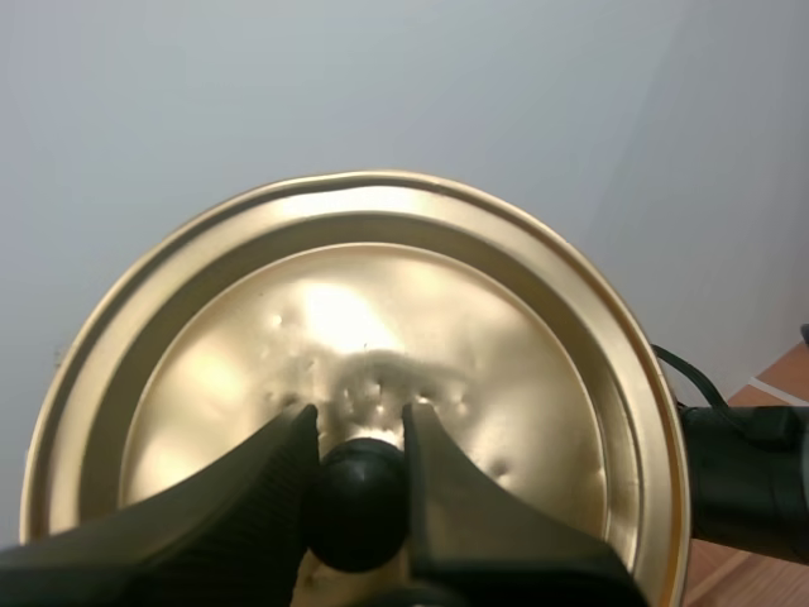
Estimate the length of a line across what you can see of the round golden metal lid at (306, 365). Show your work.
Physical span: about 15.8 cm
Opposite edges: (75, 342), (672, 402)
Apparent span = sqrt((672 - 75)^2 + (402 - 342)^2) = 600 px
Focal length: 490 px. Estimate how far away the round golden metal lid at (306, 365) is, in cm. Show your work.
Depth = focal length * physical span / apparent span = 490 * 15.8 / 600 = 12.9 cm
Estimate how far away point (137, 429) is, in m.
0.137
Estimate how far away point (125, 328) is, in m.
0.131
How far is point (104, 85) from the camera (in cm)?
30.0
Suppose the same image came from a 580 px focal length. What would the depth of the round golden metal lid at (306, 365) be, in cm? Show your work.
Depth = focal length * physical span / apparent span = 580 * 15.8 / 600 = 15.3 cm
